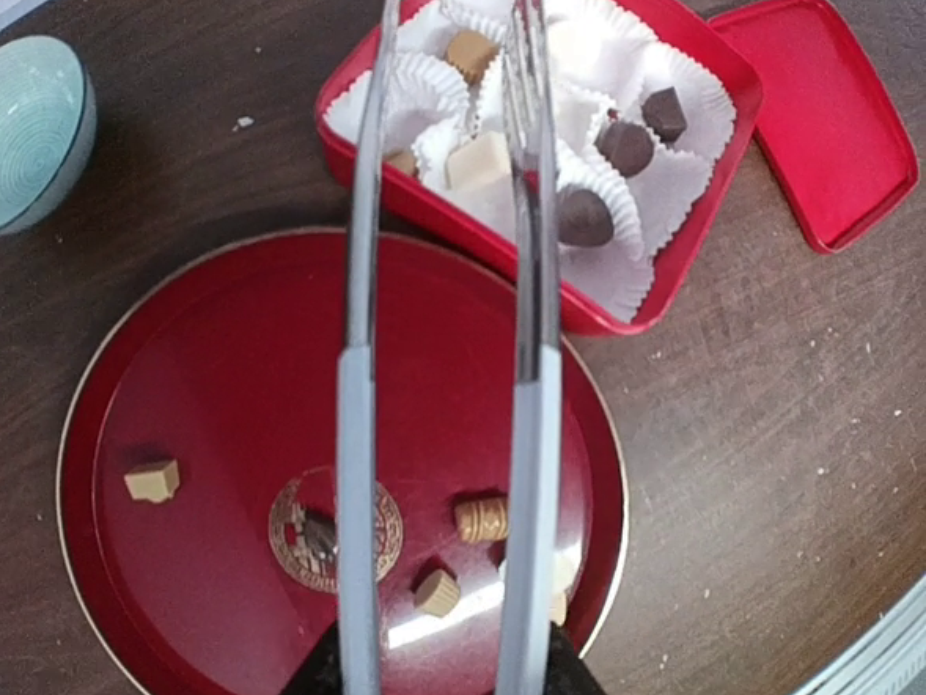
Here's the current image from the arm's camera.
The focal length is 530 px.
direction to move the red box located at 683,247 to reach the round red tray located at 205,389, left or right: left
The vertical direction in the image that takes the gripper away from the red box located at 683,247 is down.
